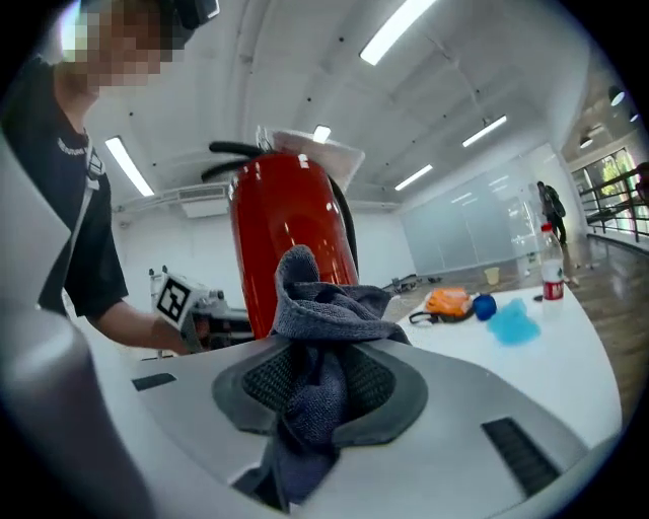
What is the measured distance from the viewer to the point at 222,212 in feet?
9.815

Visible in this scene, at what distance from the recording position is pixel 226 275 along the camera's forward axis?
2.981m

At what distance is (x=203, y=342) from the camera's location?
0.169 metres

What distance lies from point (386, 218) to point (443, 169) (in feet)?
7.760

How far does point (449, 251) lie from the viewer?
3.673 m

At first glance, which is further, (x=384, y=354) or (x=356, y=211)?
(x=356, y=211)

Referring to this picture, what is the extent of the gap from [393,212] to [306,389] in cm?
600.9

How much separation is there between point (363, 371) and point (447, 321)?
21.12 inches

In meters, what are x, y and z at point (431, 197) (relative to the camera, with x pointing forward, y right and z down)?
(3.947, 3.359, -1.855)

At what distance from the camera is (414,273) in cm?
492.0

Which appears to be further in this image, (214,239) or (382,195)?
(382,195)

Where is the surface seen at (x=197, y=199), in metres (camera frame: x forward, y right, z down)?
(2.317, -2.352, -1.101)

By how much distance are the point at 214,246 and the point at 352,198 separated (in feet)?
12.310

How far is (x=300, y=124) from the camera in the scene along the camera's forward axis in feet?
7.302

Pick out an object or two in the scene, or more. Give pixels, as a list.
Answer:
- bunched dark grey cloth (325, 315)

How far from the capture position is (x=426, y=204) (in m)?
4.128

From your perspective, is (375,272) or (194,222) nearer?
(194,222)

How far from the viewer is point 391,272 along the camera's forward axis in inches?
180.97
